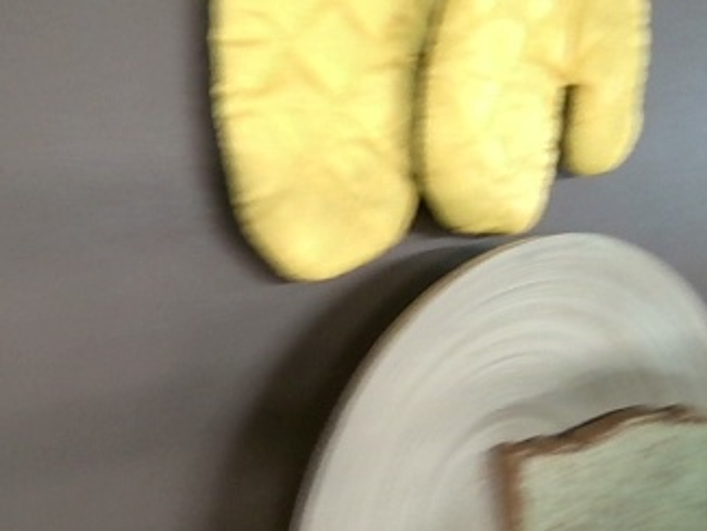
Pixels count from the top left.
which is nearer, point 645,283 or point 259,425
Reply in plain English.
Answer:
It's point 259,425.
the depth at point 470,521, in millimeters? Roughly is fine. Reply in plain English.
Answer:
The camera is 435 millimeters from point 470,521.
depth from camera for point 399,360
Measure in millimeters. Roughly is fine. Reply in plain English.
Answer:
361 millimeters from the camera.
